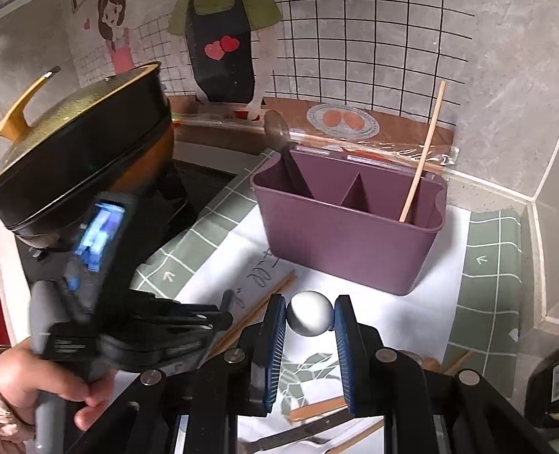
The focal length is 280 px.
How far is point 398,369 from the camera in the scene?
63 mm

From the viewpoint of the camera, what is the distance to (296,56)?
14.00 inches

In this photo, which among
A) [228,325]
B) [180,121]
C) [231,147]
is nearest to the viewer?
[228,325]

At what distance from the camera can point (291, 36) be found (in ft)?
1.10

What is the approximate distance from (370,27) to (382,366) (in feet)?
1.20

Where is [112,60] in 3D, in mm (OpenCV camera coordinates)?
(-500, -478, 592)

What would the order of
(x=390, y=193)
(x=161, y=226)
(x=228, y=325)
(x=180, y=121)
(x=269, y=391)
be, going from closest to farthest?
(x=269, y=391)
(x=161, y=226)
(x=228, y=325)
(x=390, y=193)
(x=180, y=121)

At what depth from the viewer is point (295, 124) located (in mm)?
445

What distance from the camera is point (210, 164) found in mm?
524

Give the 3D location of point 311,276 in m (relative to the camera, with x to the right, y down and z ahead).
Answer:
(0.037, 0.058, 0.318)

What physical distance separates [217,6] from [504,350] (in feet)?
2.05

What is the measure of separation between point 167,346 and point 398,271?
8.53 inches

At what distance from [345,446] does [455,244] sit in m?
0.28

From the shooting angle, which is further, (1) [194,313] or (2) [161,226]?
(1) [194,313]

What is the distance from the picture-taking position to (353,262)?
27.8 cm

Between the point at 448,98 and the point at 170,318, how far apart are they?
1.258 feet

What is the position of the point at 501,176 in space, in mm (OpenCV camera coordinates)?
(306, -74, 291)

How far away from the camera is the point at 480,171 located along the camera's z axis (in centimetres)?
31.1

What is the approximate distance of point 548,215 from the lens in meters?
0.22

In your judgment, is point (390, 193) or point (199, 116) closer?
point (390, 193)

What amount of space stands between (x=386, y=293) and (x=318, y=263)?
8.5 centimetres

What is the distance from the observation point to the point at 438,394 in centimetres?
5.5

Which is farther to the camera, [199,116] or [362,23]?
[199,116]
